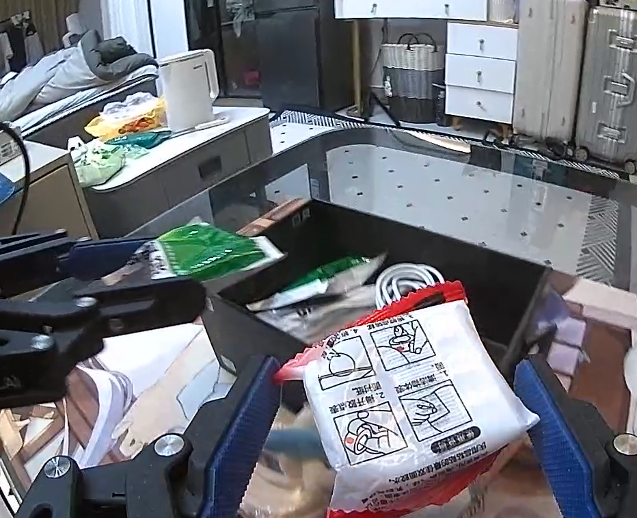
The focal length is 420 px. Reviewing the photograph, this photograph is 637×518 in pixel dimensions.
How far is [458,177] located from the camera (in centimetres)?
51.1

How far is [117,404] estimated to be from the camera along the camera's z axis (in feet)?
0.832

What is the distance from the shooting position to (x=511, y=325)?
9.69 inches

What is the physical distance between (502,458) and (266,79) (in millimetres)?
2678

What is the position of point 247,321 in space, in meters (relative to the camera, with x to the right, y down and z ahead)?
(-0.037, 0.031, 0.210)

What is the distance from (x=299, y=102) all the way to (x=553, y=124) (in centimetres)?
146.6

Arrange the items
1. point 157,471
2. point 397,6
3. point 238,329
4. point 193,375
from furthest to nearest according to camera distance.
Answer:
point 397,6 > point 193,375 > point 238,329 > point 157,471

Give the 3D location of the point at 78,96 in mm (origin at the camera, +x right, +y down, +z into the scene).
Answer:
(-1111, -701, 1565)

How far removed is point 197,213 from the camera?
0.490 meters

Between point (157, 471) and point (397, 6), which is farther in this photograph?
point (397, 6)

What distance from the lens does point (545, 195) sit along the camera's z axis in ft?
1.489

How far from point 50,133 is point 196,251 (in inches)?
65.99

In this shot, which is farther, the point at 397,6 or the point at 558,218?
the point at 397,6

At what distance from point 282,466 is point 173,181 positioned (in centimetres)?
93.5

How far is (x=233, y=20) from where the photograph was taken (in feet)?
8.128

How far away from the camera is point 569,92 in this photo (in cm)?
148.1

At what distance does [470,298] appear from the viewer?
257 mm
